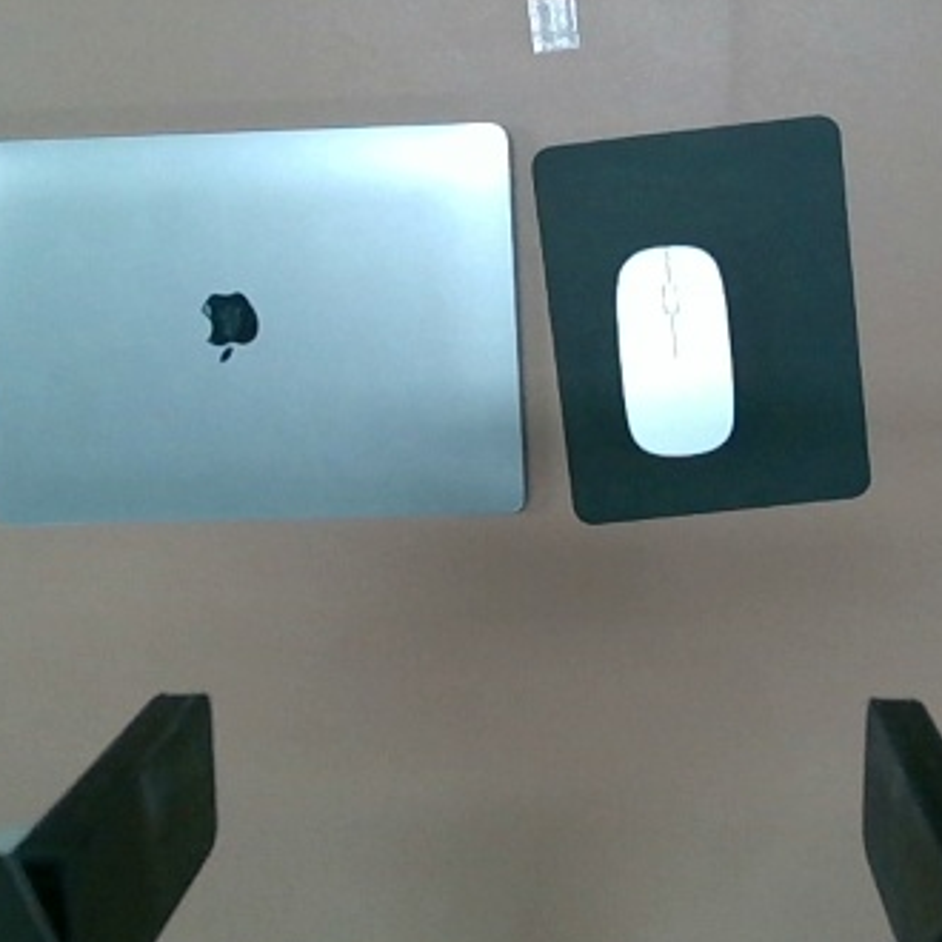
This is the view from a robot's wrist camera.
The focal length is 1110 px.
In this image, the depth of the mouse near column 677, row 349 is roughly 59.6 cm.
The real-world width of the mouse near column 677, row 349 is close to 5.8 cm.
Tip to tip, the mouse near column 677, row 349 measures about 11.6 cm.
